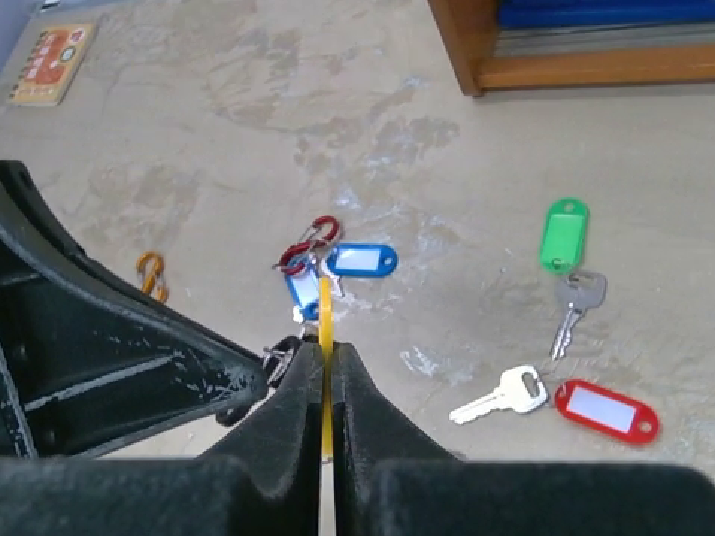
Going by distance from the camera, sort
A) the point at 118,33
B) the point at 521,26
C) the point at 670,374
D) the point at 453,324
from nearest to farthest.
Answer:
the point at 670,374, the point at 453,324, the point at 521,26, the point at 118,33

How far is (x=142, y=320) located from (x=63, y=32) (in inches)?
24.24

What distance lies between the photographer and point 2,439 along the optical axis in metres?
0.171

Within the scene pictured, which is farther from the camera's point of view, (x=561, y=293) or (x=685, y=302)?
(x=561, y=293)

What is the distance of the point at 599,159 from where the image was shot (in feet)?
1.165

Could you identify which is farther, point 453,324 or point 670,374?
point 453,324

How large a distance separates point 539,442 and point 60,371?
0.231 metres

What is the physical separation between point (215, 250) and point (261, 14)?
241 mm

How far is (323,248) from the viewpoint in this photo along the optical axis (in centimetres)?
40.4

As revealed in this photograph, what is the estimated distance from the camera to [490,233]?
1.188 feet

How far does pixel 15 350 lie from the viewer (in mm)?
175

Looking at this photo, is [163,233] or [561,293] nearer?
[561,293]

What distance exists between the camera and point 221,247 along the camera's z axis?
44.3 cm

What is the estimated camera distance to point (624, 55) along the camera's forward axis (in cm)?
35.1

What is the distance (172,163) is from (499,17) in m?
0.286

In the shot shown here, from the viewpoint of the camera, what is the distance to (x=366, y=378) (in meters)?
0.117

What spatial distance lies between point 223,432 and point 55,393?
206mm

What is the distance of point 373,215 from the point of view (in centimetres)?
40.1

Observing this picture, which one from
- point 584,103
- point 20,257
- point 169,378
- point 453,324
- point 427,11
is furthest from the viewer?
point 427,11

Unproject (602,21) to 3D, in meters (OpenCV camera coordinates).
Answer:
(0.154, -0.155, 0.381)

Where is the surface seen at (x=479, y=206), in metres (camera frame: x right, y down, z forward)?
(0.076, -0.038, 0.373)

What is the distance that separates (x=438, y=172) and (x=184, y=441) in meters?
0.248

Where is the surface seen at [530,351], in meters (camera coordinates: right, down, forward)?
(0.094, 0.046, 0.323)
